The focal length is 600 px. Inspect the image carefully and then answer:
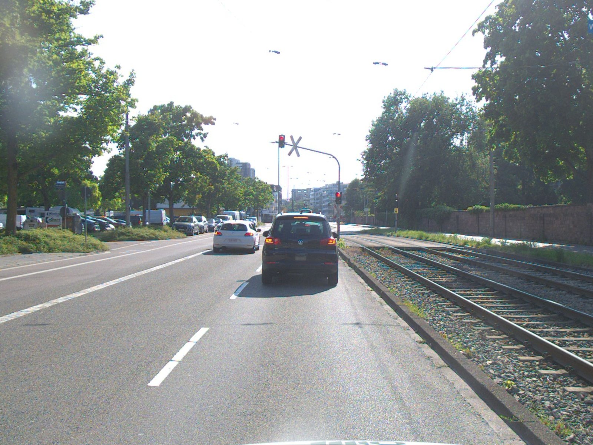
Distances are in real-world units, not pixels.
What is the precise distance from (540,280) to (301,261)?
642 cm

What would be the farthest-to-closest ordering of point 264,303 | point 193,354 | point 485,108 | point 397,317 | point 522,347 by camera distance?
point 485,108 → point 264,303 → point 397,317 → point 522,347 → point 193,354

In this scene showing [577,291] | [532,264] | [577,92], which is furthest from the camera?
[577,92]

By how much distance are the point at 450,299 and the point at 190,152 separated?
1892 inches

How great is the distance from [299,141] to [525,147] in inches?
525

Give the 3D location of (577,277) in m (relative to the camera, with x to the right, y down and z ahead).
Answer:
(7.78, 1.46, 16.23)

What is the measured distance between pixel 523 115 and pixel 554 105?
1578 mm

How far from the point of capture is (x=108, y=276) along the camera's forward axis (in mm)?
15278

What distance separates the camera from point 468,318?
945 centimetres

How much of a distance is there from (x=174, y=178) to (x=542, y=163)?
3551 cm

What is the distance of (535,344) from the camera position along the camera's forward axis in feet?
24.4

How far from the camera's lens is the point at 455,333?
8.14 meters

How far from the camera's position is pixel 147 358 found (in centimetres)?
661

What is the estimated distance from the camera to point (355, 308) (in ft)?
34.1

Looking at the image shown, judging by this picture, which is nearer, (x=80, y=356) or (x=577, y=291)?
(x=80, y=356)

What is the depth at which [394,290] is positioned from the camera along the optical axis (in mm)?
12636

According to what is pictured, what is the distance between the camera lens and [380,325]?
28.4 feet

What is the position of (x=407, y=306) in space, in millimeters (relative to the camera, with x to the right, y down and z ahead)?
(1868, 1349, 9980)

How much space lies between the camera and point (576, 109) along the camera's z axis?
25906 mm

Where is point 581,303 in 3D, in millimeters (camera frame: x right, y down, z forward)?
(5415, 1475, 11129)

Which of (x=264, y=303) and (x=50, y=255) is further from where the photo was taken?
(x=50, y=255)

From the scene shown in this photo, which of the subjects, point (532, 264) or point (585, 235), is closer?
point (532, 264)

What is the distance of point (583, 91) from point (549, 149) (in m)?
6.23
